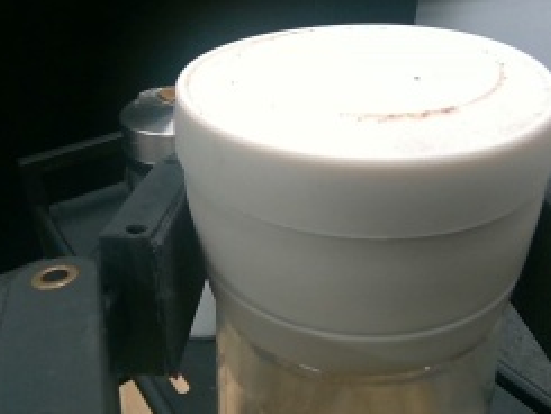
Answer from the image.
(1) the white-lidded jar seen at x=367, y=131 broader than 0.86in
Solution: yep
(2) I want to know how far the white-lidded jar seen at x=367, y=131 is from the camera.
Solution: 6.1cm.
